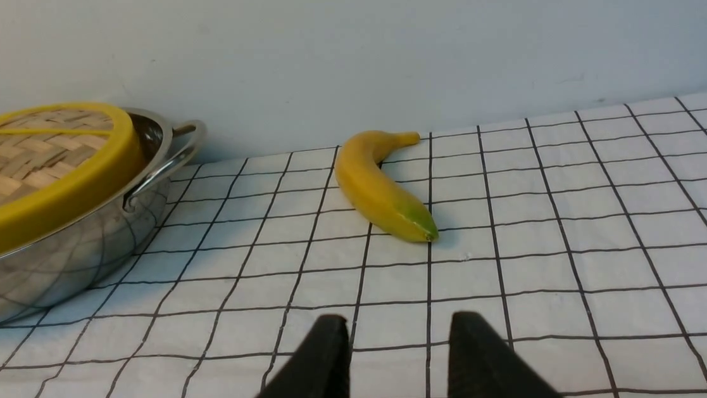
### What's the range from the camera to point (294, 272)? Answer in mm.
Around 420mm.

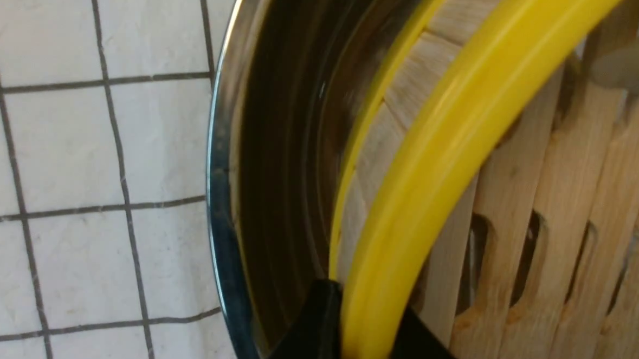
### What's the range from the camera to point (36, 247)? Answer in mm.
Around 194mm.

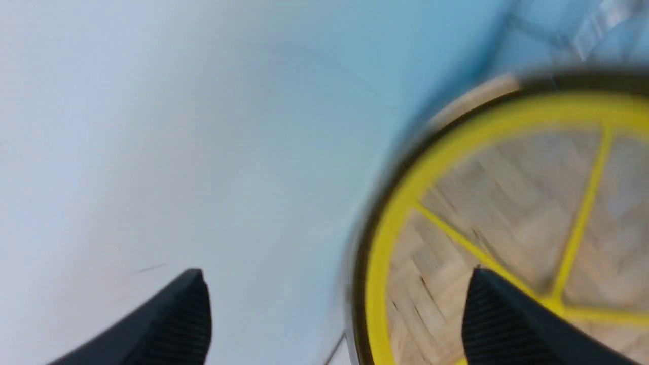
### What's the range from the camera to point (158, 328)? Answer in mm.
Around 87mm.

